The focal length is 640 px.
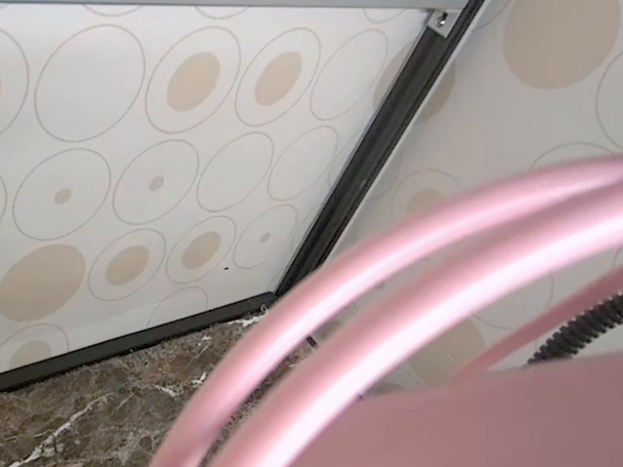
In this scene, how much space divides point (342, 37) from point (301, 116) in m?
0.089

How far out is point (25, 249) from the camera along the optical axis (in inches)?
22.83

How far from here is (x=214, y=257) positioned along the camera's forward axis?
83.0 cm

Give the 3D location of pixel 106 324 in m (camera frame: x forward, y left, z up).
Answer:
(0.753, 0.254, -0.106)

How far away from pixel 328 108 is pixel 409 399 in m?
0.719

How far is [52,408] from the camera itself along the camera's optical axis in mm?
633

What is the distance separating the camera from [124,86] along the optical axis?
54.5 cm

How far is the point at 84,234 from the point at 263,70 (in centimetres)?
23.7

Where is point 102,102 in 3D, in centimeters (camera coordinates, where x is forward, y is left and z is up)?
(54.0, 18.3, 10.8)

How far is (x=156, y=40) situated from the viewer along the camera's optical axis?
21.24 inches

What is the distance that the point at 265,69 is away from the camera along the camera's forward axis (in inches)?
26.12

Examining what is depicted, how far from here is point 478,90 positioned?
0.815m

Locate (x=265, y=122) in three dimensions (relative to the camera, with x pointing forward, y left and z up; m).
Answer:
(0.720, 0.057, 0.111)

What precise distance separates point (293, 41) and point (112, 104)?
0.203 meters

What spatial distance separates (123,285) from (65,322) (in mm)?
81

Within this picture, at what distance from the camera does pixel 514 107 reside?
31.21 inches

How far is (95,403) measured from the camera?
665 mm
